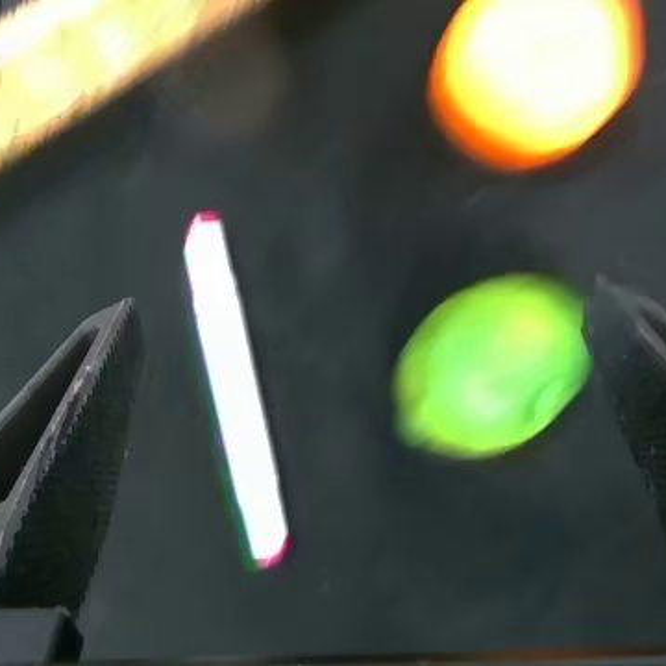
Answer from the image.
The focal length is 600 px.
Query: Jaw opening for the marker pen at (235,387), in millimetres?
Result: Around 22mm across.
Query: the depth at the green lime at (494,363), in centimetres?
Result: The camera is 21.6cm from the green lime at (494,363).
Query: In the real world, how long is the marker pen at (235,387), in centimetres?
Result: It comes to about 16.5cm.
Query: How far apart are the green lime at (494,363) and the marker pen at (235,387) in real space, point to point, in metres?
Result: I'd say 0.115m.
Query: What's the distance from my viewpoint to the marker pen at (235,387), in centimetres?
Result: It's roughly 26.9cm from the lens.
